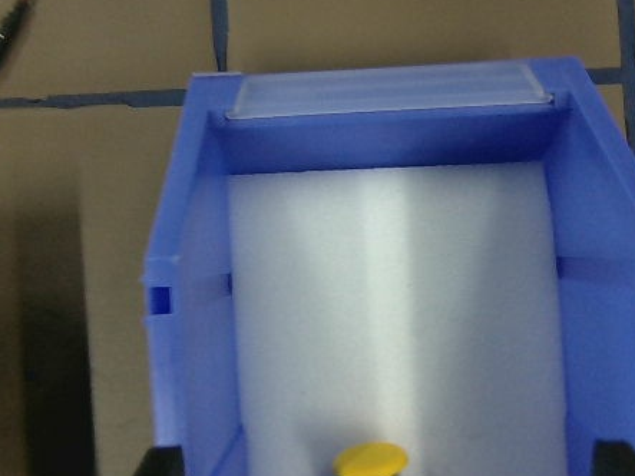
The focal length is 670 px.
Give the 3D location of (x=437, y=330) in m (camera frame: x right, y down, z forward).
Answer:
(0.065, 0.050, 0.359)

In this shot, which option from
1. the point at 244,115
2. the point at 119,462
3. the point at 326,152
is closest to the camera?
the point at 244,115

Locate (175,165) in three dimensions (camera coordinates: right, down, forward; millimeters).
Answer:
(-62, -32, 292)

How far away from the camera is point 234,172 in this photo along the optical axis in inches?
14.24

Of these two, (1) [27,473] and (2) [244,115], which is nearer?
(2) [244,115]

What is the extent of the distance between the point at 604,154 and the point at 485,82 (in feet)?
0.23

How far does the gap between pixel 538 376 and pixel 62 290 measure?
0.899ft

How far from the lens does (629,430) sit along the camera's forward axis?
0.28 meters

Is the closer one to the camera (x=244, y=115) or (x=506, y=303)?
(x=244, y=115)

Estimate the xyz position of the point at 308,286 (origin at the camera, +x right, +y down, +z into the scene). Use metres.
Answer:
(-0.005, 0.026, 0.361)

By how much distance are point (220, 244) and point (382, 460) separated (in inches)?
5.48

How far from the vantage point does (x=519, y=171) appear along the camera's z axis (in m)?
0.36

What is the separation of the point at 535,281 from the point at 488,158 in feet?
0.23

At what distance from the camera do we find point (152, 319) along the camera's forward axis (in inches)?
9.92

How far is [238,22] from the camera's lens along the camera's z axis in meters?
0.39

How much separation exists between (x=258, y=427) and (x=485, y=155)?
0.621 ft

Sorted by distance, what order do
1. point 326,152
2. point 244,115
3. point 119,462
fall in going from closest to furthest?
point 244,115 → point 326,152 → point 119,462

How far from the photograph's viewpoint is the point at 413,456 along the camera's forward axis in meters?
0.36

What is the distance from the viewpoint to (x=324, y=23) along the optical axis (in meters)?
0.39

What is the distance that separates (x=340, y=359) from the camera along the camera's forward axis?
1.181ft

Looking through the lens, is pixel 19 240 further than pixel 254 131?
Yes

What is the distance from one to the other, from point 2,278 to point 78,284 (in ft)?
0.15

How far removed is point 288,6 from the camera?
387 millimetres
